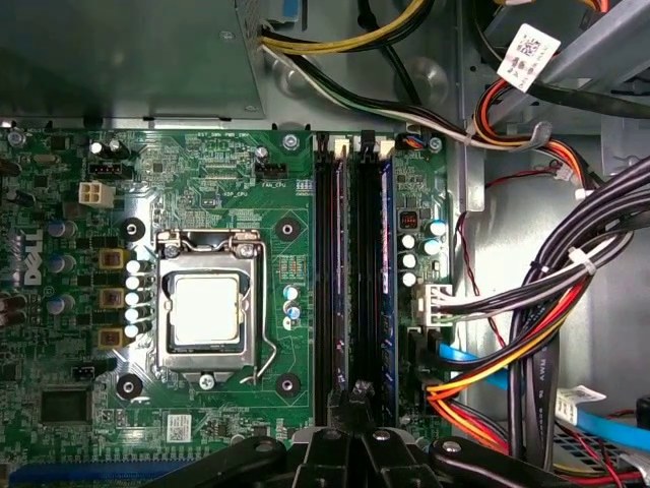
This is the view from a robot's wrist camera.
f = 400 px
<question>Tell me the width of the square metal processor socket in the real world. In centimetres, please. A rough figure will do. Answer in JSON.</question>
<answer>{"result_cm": 3}</answer>
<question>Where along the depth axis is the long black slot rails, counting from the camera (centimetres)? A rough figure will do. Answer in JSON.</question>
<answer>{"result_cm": 19}</answer>
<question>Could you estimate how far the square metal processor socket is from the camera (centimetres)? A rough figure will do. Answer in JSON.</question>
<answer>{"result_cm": 19}</answer>
